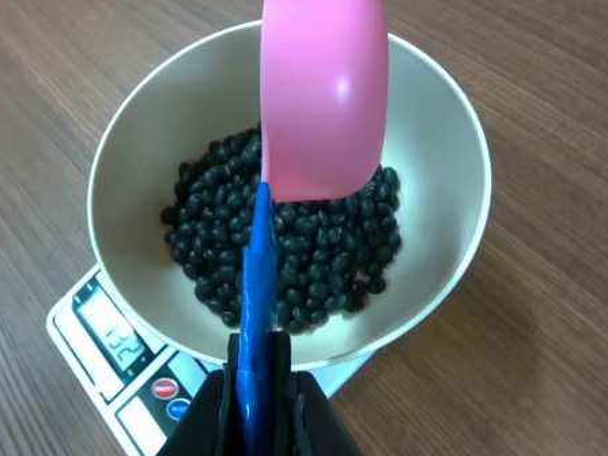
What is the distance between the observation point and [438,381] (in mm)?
242

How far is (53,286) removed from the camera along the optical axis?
0.282 m

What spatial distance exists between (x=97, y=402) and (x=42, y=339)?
67mm

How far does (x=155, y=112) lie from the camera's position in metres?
0.219

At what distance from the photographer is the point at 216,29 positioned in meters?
0.360

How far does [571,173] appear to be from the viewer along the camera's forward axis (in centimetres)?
28.3

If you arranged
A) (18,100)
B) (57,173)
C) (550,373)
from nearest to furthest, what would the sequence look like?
(550,373) → (57,173) → (18,100)

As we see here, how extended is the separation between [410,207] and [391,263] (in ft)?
0.102

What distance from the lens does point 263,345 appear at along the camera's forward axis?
8.6cm

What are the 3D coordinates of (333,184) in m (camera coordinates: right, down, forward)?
(0.008, -0.013, 0.131)

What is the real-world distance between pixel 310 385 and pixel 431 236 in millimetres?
141

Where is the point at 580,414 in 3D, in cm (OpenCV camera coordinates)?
(13.7, 9.3, 23.1)

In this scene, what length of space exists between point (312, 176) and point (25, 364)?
9.69 inches

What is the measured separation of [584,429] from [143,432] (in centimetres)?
22.3

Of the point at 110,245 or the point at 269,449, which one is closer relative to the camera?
the point at 269,449

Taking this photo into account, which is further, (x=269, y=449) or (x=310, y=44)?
(x=310, y=44)

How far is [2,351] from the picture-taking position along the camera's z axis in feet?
0.877

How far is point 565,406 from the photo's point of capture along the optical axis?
233 mm

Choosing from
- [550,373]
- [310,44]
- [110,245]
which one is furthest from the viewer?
[550,373]

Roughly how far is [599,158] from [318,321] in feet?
0.675

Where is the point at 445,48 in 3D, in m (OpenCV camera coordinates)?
(0.102, -0.130, 0.330)

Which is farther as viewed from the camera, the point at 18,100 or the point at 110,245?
the point at 18,100

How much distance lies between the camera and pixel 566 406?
9.16 inches
